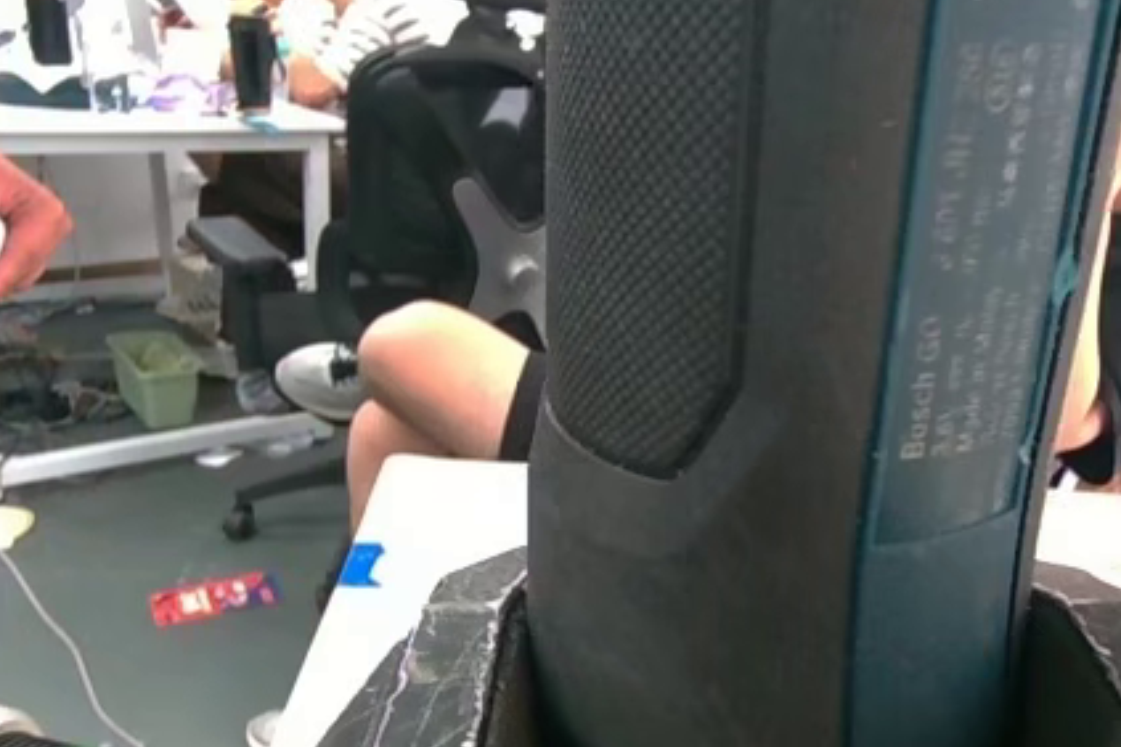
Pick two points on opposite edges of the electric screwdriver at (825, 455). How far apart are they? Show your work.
True size ~ 3.3 cm
Endpoints: (537, 445), (1045, 463)
Size in pixels = sqrt((1045 - 537)**2 + (463 - 445)**2) = 508 px
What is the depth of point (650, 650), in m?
0.066
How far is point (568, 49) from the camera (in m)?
0.062
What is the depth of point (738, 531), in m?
0.061
